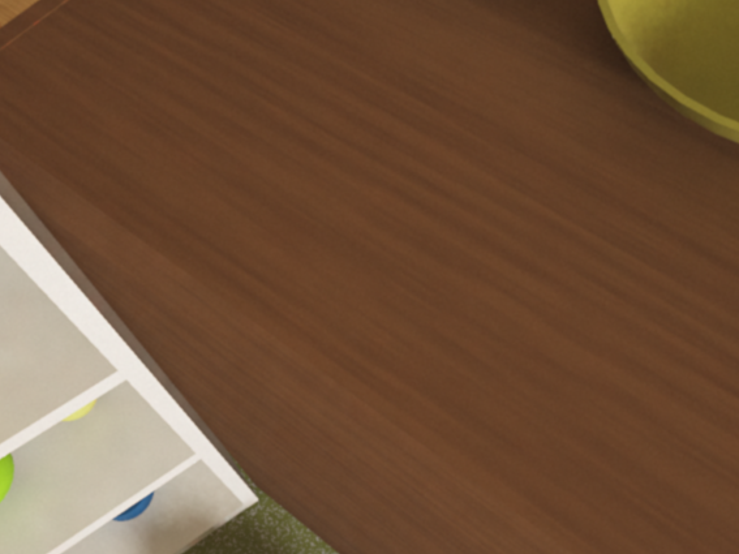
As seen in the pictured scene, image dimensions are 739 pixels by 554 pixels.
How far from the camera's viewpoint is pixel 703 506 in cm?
18.7

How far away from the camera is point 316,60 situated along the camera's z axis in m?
0.28

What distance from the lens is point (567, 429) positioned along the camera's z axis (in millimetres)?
200

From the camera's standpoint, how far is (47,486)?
0.58 metres

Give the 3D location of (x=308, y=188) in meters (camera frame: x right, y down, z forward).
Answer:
(-0.019, -0.028, 0.247)

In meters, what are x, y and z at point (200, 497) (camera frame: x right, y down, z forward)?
(-0.160, 0.209, 0.730)

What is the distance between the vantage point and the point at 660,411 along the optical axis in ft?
0.66

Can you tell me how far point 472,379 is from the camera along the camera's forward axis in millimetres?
210

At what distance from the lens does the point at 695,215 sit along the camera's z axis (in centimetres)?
23.0

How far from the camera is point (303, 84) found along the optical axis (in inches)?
10.64

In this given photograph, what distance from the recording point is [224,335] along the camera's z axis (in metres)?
0.27

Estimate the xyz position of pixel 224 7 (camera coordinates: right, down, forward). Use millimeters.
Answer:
(-54, -101, 293)
